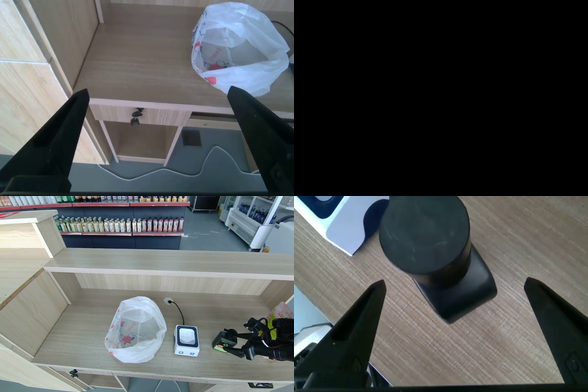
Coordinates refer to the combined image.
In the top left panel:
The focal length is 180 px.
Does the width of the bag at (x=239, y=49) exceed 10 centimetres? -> Yes
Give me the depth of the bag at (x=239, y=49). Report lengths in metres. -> 0.560
